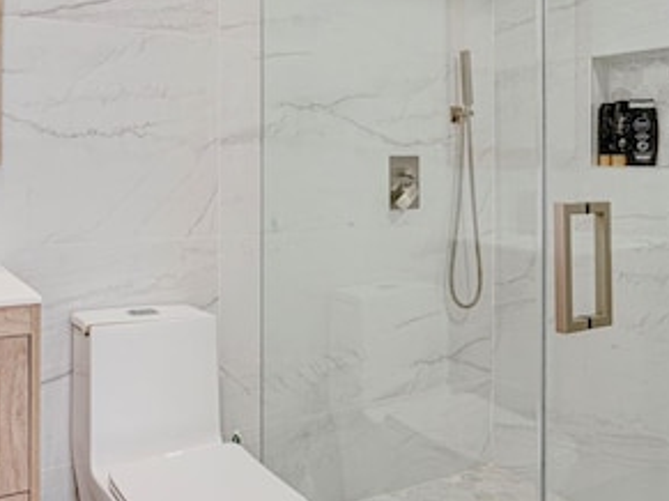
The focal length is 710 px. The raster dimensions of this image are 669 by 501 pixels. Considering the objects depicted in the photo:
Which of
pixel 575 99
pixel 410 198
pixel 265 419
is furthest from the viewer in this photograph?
pixel 265 419

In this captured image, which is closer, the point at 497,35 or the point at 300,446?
the point at 497,35

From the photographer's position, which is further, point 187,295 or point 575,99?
point 187,295

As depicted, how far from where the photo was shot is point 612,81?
1.55 meters

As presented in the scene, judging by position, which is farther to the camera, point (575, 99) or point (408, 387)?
point (408, 387)

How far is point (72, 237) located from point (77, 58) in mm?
489

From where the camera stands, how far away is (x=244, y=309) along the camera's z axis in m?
2.22

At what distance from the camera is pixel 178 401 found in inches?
73.4

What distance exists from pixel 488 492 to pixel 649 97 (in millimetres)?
980

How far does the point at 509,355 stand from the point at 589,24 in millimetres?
744

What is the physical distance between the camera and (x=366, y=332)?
6.71 ft

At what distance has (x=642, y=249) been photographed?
1610 mm

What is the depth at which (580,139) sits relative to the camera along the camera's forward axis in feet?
5.09

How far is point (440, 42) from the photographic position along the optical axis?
69.7 inches

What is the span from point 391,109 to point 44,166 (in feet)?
3.08

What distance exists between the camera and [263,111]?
218 centimetres

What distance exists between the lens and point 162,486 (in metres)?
1.64

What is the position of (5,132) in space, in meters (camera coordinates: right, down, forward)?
(-0.85, -0.30, 1.69)

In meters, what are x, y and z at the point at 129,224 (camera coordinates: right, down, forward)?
(-0.58, -0.07, 1.94)

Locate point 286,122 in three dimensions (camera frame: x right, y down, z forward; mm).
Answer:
(-151, -392, 2137)

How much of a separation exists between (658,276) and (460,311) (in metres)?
0.44

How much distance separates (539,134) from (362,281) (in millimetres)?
667

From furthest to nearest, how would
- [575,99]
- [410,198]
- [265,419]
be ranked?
[265,419], [410,198], [575,99]
